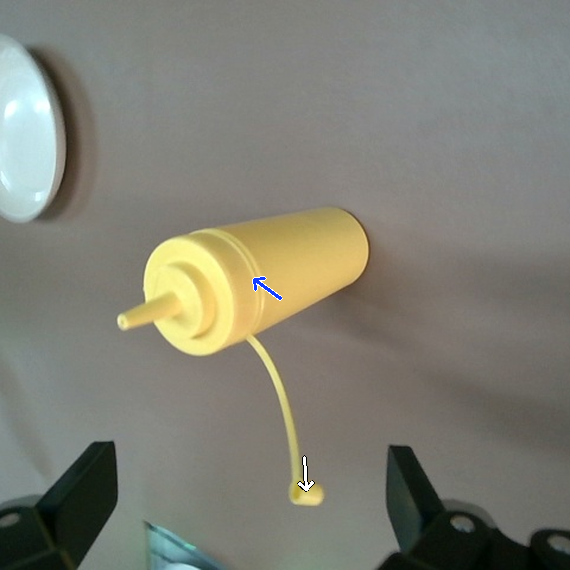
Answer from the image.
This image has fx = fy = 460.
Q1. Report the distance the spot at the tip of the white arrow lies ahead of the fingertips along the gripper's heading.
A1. ~2.3 cm

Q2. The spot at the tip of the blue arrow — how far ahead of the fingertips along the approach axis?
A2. ~7.0 cm

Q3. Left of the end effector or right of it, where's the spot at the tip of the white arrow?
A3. right

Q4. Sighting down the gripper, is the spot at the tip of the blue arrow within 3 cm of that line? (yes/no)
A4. no

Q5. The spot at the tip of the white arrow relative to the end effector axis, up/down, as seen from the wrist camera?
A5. down: 2.8 cm

